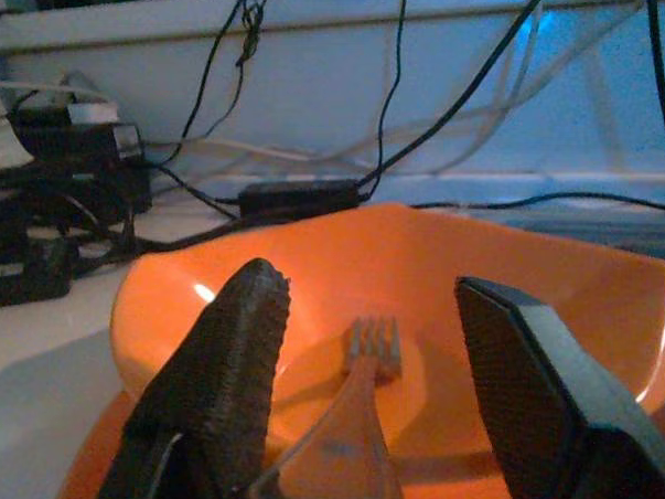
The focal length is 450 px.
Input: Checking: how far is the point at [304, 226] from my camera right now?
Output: 0.270 m
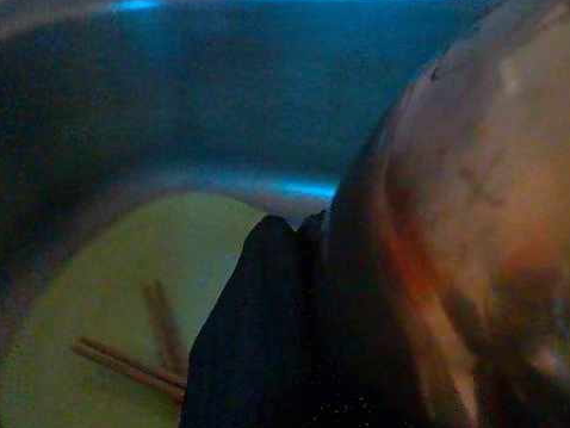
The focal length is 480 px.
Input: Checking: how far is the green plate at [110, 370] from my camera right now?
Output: 0.290 m
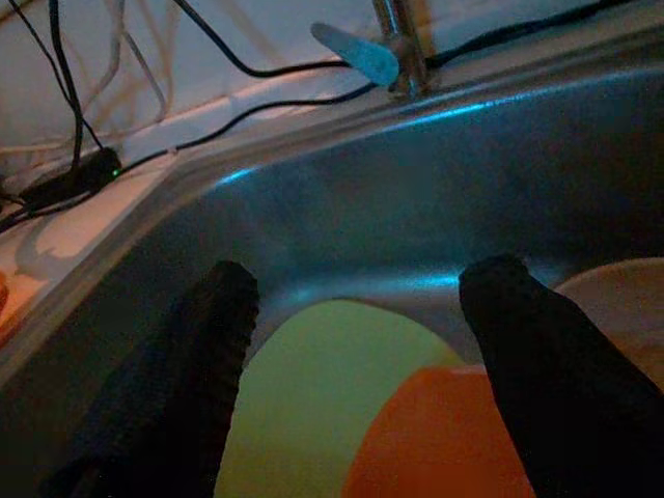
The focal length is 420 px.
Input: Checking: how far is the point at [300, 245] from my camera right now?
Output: 0.417 m
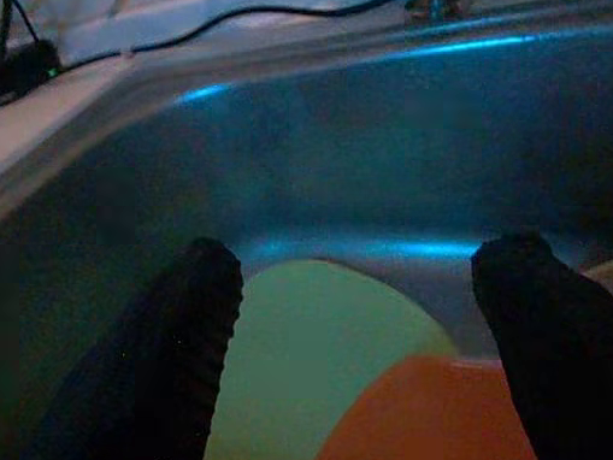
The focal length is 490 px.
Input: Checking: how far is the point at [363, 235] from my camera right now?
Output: 0.395 m
